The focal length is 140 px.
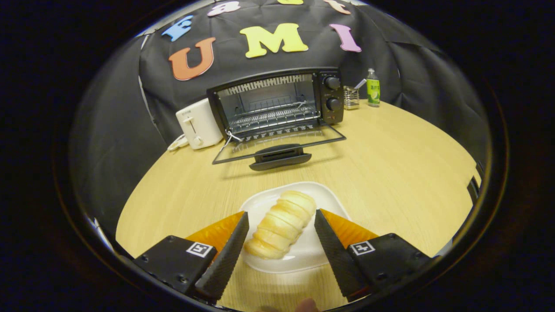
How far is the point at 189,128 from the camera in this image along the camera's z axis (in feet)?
1.195

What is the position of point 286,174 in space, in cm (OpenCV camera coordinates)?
(1.6, 3.8, 24.8)

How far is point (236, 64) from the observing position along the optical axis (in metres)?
0.573

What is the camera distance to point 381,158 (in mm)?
221

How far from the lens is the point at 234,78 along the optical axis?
60.9 cm

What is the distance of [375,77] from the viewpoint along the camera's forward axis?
15.37 inches

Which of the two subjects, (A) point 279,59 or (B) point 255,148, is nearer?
(B) point 255,148

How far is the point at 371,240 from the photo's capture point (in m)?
0.063

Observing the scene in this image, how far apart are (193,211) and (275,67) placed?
756mm

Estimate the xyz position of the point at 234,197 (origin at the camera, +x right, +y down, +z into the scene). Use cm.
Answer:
(-7.4, 8.1, 22.8)

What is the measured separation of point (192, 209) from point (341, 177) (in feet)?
0.902

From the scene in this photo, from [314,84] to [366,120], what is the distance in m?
0.207

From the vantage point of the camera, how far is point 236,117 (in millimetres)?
419

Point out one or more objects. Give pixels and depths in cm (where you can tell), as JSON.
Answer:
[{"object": "white plate", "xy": [313, 252], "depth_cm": 12.3}, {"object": "round wooden table", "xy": [404, 169], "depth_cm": 18.1}, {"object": "black toaster oven", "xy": [278, 103], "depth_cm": 50.0}, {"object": "small wire holder", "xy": [350, 97]}, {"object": "white pop-up toaster", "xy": [198, 124], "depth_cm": 36.0}, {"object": "green bottle", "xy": [373, 87], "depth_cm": 41.2}]

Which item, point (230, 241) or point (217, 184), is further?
point (217, 184)

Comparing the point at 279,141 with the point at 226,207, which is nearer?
the point at 226,207

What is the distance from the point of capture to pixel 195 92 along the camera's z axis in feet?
2.030

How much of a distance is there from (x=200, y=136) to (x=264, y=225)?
1.194ft
